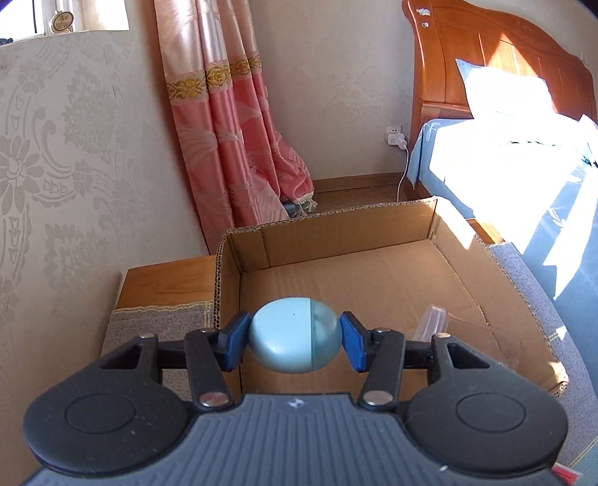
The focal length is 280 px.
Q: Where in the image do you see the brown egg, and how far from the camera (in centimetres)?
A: The camera can't see the brown egg from here.
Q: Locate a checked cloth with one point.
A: I'd need a view that shows the checked cloth, and this one doesn't.
Q: Quick one: depth of the spot at pixel column 456, row 88?
A: I'd estimate 91.8 centimetres.
Q: Does this frame include the box? Answer yes or no.
A: yes
